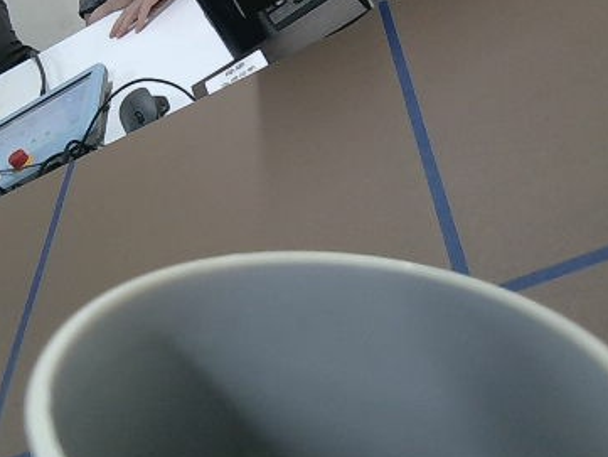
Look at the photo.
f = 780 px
The distance from the camera to the spot at x=14, y=49 exceeds that to the spot at x=90, y=348 by 1656 millimeters.
From the viewpoint of this photo, the spot at x=288, y=43 is 923 millimeters away.
Of the spot at x=368, y=449 and the spot at x=194, y=39, the one in front from the camera's view is the spot at x=368, y=449.
The spot at x=514, y=98 appears at a camera distance of 607 millimeters.
In this image, the depth of the spot at x=490, y=24 is roughly 689 millimeters.
